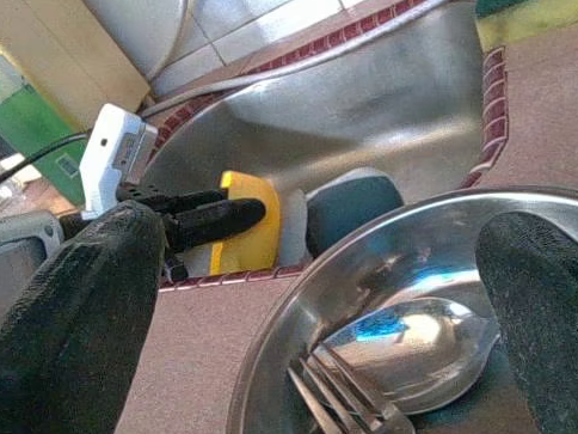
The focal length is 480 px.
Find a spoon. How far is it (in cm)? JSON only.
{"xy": [424, 347], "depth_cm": 15.8}
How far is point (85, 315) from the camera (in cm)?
6.6
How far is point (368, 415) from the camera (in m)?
0.155
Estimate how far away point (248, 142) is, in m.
0.606
